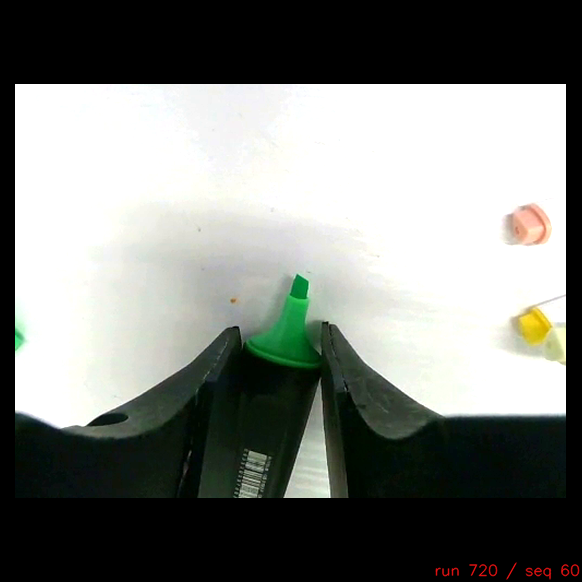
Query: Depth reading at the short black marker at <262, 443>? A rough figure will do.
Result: Roughly 148 millimetres from the viewpoint.
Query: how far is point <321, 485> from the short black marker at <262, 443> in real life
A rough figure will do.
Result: Somewhere around 36 millimetres.
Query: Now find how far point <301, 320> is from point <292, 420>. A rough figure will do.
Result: Approximately 34 millimetres.
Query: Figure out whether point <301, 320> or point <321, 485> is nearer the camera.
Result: It's point <301, 320>.
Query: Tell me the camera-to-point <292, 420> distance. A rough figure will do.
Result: About 146 millimetres from the camera.
